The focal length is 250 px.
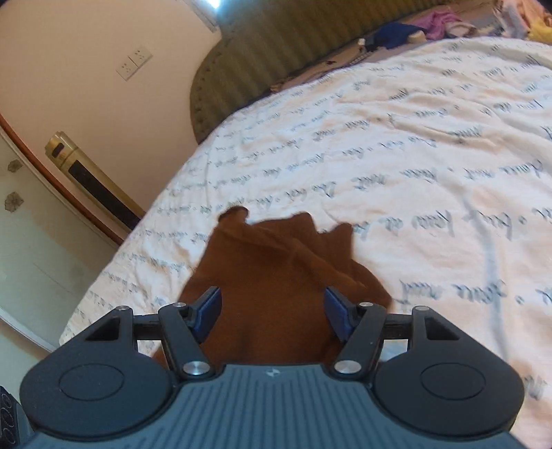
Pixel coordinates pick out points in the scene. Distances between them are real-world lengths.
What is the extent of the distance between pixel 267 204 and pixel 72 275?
3.426ft

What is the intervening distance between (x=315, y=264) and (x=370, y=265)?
0.151ft

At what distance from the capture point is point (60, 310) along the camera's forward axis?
72.9 cm

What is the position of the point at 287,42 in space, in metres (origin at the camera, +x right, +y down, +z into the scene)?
(0.073, -0.825, 0.904)

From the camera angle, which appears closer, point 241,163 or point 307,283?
point 307,283

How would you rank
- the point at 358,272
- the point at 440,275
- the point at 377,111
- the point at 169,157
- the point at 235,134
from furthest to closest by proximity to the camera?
the point at 169,157, the point at 235,134, the point at 377,111, the point at 358,272, the point at 440,275

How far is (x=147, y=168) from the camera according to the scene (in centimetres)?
108.5

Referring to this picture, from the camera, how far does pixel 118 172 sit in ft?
3.429

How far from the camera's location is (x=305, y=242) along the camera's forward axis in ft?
0.798

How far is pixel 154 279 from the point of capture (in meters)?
0.400

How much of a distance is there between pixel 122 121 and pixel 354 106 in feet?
3.404

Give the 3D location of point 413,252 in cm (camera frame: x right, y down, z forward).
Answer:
(11.2, 1.7, 18.1)

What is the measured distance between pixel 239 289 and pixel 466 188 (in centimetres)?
23.4

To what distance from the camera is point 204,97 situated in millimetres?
971

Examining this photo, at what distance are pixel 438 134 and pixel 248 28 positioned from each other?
1.005m

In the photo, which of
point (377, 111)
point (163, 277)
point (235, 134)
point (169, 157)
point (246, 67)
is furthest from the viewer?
point (169, 157)

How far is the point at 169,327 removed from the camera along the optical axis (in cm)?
7.3

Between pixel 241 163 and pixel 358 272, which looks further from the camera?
pixel 241 163

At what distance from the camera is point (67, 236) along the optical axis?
957 millimetres

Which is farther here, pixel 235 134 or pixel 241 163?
pixel 235 134

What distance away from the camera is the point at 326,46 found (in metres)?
0.937

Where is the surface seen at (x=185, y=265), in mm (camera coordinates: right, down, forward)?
(-128, 51, 371)

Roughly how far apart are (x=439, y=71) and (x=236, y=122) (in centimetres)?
52.9
